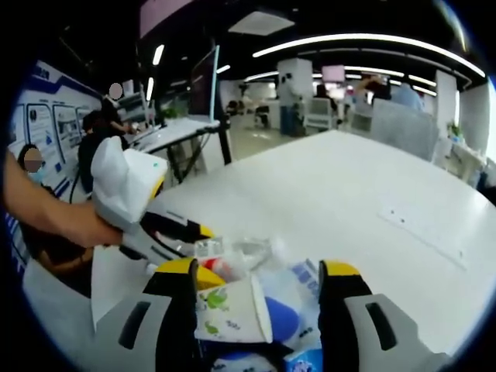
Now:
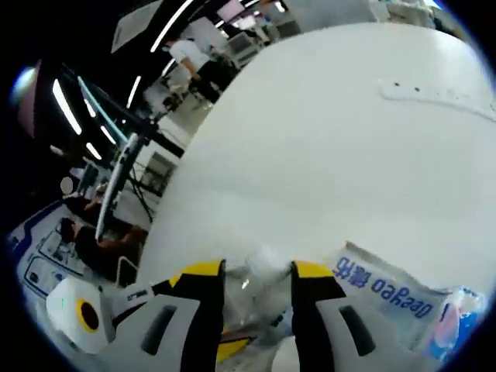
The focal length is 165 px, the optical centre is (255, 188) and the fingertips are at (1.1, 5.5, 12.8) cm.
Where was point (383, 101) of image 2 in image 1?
[375, 216]
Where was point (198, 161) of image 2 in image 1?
[245, 176]
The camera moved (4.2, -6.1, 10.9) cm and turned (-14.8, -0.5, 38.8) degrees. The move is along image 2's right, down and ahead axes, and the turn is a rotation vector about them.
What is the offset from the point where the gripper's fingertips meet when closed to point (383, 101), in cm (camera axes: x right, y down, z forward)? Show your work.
Match in image 1: (375, 216)
Lens distortion: too large to triangulate
Estimated depth ~ 13.7 cm
Right of the camera ~ 16.0 cm
Down from the camera ~ -11.1 cm
Offset = (right, down, depth) - fingertips = (16.0, -11.1, 13.7) - (1.1, 5.5, 12.8) = (14.9, -16.6, 0.9) cm
If I closed now, would that point be between the fingertips? no
